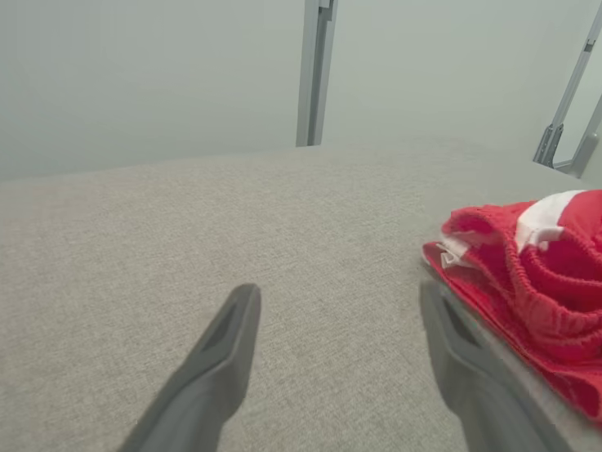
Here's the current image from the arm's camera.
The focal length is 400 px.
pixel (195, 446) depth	66mm
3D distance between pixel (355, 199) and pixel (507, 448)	280mm
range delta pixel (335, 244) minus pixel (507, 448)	207mm
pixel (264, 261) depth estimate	245mm
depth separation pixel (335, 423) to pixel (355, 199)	173mm
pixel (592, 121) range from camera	1143mm
